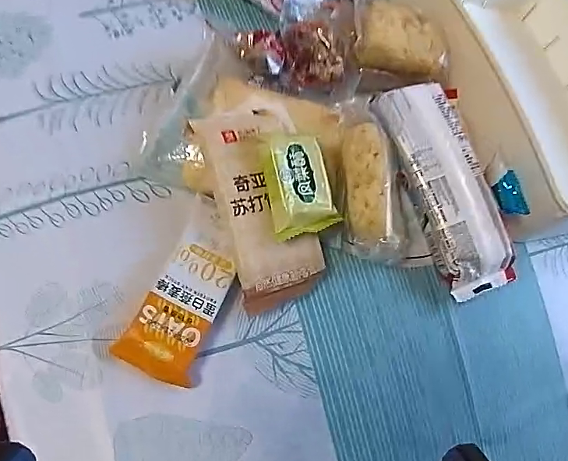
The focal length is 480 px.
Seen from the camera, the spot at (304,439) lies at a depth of 11.4 in.
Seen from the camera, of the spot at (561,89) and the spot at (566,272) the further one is the spot at (561,89).
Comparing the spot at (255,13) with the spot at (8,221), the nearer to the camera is the spot at (8,221).
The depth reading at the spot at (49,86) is 13.4 in.
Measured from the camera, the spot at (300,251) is 12.2 in away.
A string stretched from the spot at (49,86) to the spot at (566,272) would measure 19.2 in.
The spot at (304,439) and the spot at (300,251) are 4.8 in apart.
